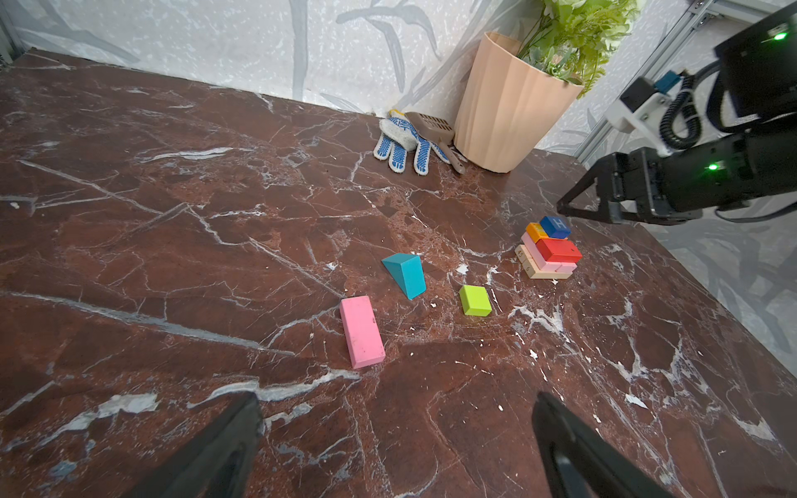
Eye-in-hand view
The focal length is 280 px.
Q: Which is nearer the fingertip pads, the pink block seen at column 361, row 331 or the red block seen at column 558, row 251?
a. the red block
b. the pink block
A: b
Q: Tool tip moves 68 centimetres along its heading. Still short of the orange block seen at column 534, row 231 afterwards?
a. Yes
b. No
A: b
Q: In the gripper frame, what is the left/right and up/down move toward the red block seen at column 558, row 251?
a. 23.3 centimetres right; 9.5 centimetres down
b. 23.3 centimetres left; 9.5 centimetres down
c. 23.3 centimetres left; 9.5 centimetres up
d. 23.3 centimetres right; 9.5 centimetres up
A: a
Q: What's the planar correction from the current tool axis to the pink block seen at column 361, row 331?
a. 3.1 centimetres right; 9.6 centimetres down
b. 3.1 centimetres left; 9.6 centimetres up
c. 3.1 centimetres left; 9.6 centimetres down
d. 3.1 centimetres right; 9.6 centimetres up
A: c
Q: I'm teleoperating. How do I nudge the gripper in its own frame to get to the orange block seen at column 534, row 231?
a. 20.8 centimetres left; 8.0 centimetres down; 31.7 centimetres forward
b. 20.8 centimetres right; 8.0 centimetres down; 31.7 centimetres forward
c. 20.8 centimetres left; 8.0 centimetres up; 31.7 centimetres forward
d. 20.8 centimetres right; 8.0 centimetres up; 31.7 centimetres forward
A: b
